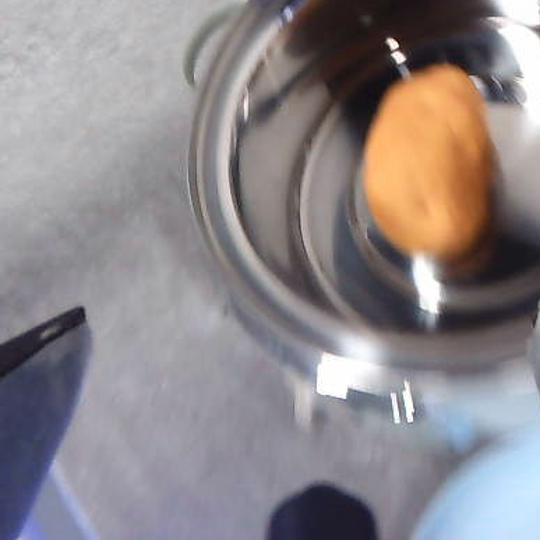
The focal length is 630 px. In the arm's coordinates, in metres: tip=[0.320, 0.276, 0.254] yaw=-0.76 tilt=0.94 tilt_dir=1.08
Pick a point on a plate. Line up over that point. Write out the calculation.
Plate: pixel (511, 498)
Spot straight below the gripper: (461, 466)
Error right in the image ≈ 0.023 m
Error up in the image ≈ -0.015 m
Image right, in the arm's axes = (cos(yaw), sin(yaw)) = (cos(-0.76), sin(-0.76)) = (0.725, -0.689)
Image up, in the arm's axes = (-sin(yaw), cos(yaw)) = (0.689, 0.725)
Move = error right × image right + error up × image up = 0.023 × (0.725, -0.689) + (-0.015) × (0.689, 0.725) = (0.006, -0.027) m
New position = tip + move = (0.320, 0.276) + (0.006, -0.027) = (0.326, 0.249) m
Distance to move = √(0.006² + (-0.027)²) = 0.028 m
Lined up before the move (within 0.02 m)? 0.028 ≥ 0.02, so no
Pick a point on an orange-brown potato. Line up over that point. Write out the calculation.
Orange-brown potato: pixel (427, 163)
Spot straight below the gripper: (461, 466)
Error right in the image ≈ 0.013 m, ignoring height (the point only appears left of the landing spot because of the viewpoint)
Error up in the image ≈ 0.113 m
Image right, in the arm's axes = (cos(yaw), sin(yaw)) = (cos(-0.76), sin(-0.76)) = (0.725, -0.689)
Image up, in the arm's axes = (-sin(yaw), cos(yaw)) = (0.689, 0.725)
Move = error right × image right + error up × image up = 0.013 × (0.725, -0.689) + 0.113 × (0.689, 0.725) = (0.087, 0.073) m
New position = tip + move = (0.320, 0.276) + (0.087, 0.073) = (0.407, 0.349) m
Distance to move = √(0.087² + 0.073²) = 0.114 m
Lined up before the move (within 0.02 m)? 0.114 ≥ 0.02, so no
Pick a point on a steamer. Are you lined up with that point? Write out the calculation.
Steamer: pixel (232, 219)
Spot straight below the gripper: (461, 466)
Error right in the image ≈ -0.078 m
Error up in the image ≈ 0.095 m
Image right, in the arm's axes = (cos(yaw), sin(yaw)) = (cos(-0.76), sin(-0.76)) = (0.725, -0.689)
Image up, in the arm's axes = (-sin(yaw), cos(yaw)) = (0.689, 0.725)
Move = error right × image right + error up × image up = -0.078 × (0.725, -0.689) + 0.095 × (0.689, 0.725) = (0.009, 0.123) m
New position = tip + move = (0.320, 0.276) + (0.009, 0.123) = (0.329, 0.399) m
Distance to move = √(0.009² + 0.123²) = 0.123 m
Lined up (within 0.02 m)? 0.123 ≥ 0.02, so no
